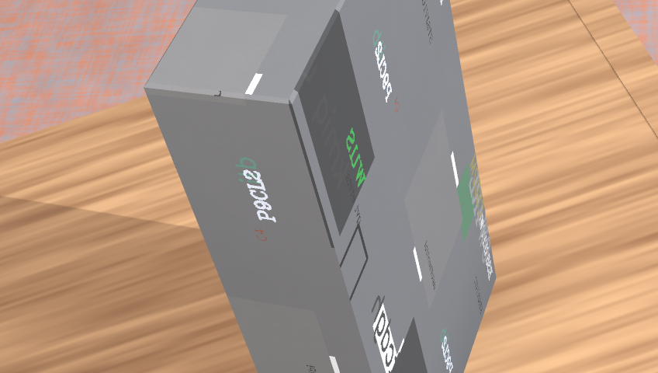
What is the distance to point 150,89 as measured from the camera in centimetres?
30.0

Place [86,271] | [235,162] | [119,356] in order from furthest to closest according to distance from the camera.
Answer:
[86,271]
[119,356]
[235,162]

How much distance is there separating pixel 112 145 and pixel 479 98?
15.0 cm

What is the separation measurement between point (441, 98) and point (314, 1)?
8.5 centimetres

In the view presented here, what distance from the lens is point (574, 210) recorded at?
0.482 metres

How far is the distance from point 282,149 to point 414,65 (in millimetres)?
71

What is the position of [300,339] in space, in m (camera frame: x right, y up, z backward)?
(-0.007, -0.040, -0.357)

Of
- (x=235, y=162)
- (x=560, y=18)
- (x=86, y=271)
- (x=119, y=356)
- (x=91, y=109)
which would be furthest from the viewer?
(x=91, y=109)

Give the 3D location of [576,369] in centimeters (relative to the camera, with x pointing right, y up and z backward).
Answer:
(8.0, -5.9, -43.7)

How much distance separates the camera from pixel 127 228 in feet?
1.704

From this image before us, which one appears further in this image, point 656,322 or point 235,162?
point 656,322

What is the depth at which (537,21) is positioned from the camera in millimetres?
554

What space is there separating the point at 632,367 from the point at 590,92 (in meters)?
0.128

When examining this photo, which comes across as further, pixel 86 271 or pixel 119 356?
pixel 86 271

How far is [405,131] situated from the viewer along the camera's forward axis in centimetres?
35.8

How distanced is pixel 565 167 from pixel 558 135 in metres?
0.017

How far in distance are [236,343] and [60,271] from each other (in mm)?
83

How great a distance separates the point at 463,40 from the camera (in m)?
0.555

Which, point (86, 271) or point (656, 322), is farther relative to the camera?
point (86, 271)

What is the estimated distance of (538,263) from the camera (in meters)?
0.469

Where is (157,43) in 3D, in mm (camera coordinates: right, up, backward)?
(-141, 118, -1113)

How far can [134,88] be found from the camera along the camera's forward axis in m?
1.079

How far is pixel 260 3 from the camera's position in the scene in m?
0.311
